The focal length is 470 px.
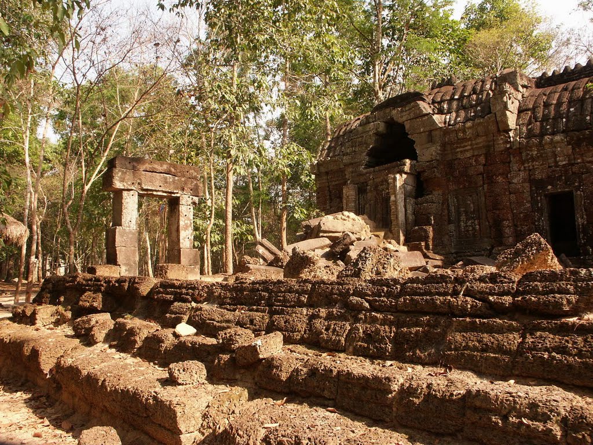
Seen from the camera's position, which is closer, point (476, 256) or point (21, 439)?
point (21, 439)

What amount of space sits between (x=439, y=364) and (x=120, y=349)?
3.99 meters

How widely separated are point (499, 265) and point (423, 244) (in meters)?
5.83

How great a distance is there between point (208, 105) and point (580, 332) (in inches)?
448

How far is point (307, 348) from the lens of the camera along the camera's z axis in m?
4.17

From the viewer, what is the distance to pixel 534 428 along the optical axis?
95.1 inches

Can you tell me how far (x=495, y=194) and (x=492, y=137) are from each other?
4.05 feet

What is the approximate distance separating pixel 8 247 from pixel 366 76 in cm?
1776

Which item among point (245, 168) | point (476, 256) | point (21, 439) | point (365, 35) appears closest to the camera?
point (21, 439)

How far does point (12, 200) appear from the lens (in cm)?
1010

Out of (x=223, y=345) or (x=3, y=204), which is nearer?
(x=223, y=345)

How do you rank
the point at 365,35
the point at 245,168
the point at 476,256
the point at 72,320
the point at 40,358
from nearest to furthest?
the point at 40,358 < the point at 72,320 < the point at 476,256 < the point at 245,168 < the point at 365,35

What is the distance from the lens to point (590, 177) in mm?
9016

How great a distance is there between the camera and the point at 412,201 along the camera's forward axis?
11.2 meters

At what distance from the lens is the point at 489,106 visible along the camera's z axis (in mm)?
10359

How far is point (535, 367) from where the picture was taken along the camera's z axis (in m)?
2.90

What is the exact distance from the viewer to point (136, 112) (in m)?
17.7

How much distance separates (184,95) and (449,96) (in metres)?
7.16

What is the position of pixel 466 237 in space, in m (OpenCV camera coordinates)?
(3.75, 0.34, 10.38)

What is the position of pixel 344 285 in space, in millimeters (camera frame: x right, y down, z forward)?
(439, 577, 4324)

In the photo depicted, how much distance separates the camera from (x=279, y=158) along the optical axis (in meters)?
13.5

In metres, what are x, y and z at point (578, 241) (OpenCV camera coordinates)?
(5.43, 0.37, 9.05)

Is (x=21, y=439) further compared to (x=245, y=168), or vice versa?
(x=245, y=168)
